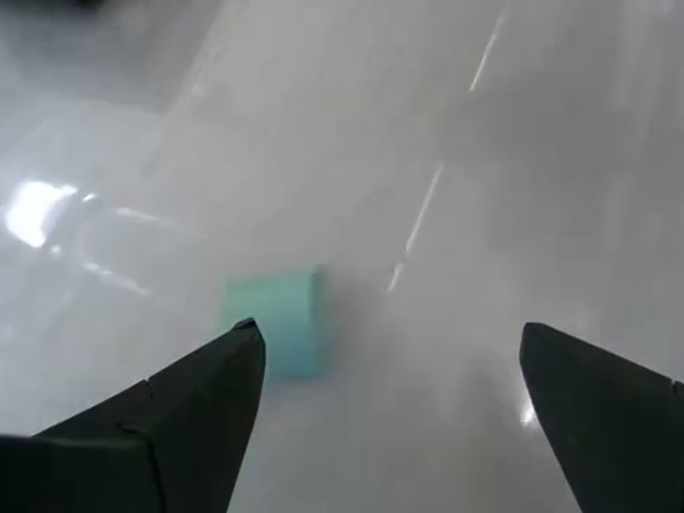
**Question:** Relative to the camera, is the spot at (305, 111) nearer than the spot at (559, 412)? (Y/N)
**Answer:** N

**Question:** Which is at a greater distance from the camera, the spot at (616, 409) or the spot at (220, 244)? Answer in a sentence.
**Answer:** The spot at (220, 244) is deeper.

**Question:** Say which is more distant from the camera: the spot at (478, 50) or the spot at (654, 193). Answer in a sentence.
**Answer:** It would be the spot at (478, 50).

**Question:** How far away from the viewer does the spot at (228, 174) sit? (in cm) Answer in a sentence.
**Answer:** It's 19.2cm away.

**Question:** Determine the distance from the spot at (305, 111) to the spot at (478, 50). (in cm) Tell me briefly.
**Answer:** approx 7.9cm

**Question:** How far is the spot at (654, 193) away from the spot at (616, 409)? (in cm) Tell me briefly.
**Answer:** About 12.6cm, straight-line.

**Question:** Could you tell me how far apart the spot at (559, 412) and the spot at (220, 244) really are? (in cm) Answer in a sentence.
**Answer:** That's roughly 13.3cm.

